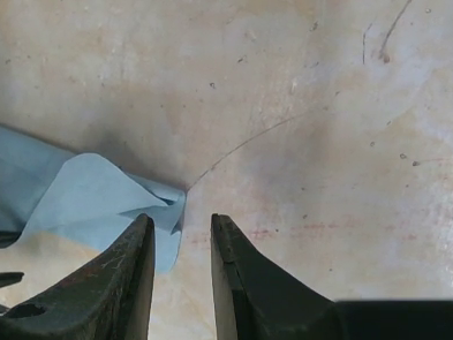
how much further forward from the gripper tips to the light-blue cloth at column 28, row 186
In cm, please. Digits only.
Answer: 7
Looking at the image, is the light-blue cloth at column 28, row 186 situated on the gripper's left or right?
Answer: left
